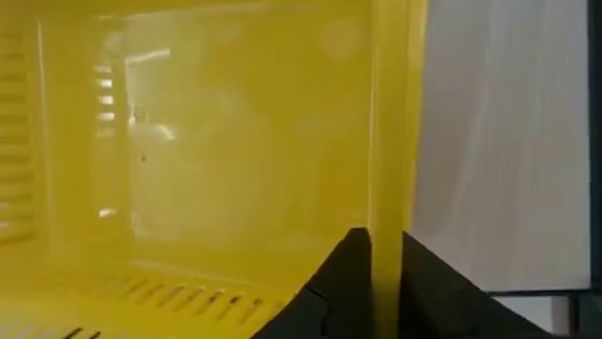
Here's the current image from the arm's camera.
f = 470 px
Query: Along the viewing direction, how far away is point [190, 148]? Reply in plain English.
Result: From the viewpoint of this photo, point [190, 148] is 19 centimeters away.
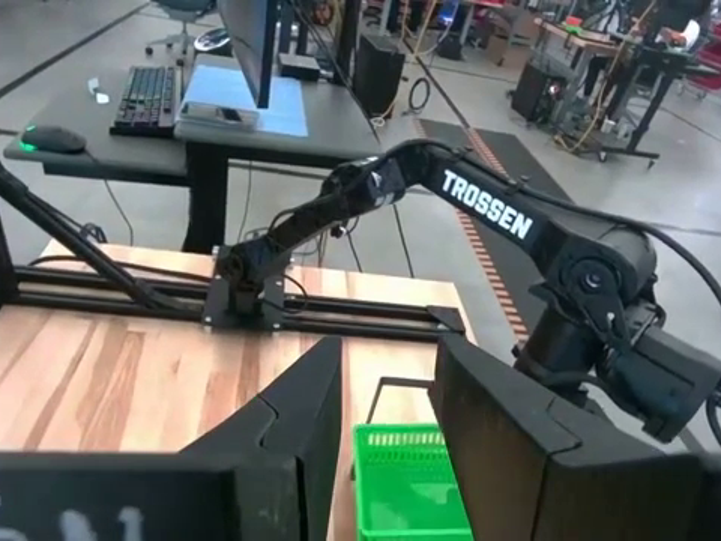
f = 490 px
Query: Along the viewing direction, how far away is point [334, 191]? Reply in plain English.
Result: From the viewpoint of this photo, point [334, 191] is 55 centimeters away.
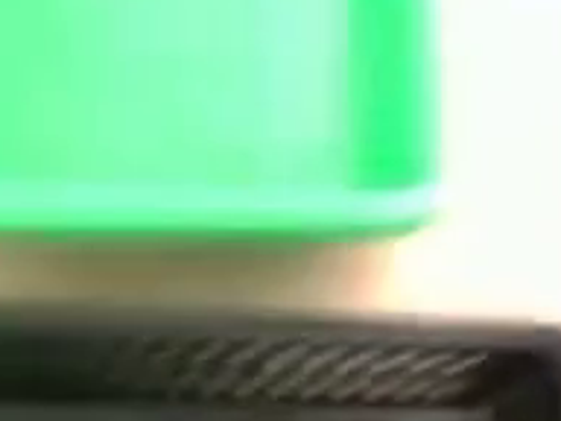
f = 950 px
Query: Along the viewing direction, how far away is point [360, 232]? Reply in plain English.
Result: From the viewpoint of this photo, point [360, 232] is 16 centimeters away.
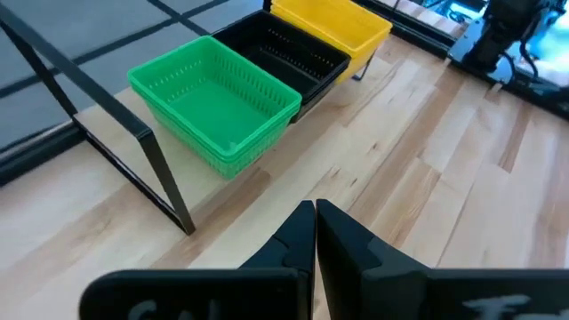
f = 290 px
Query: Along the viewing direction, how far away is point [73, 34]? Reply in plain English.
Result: From the viewpoint of this photo, point [73, 34] is 175 centimeters away.
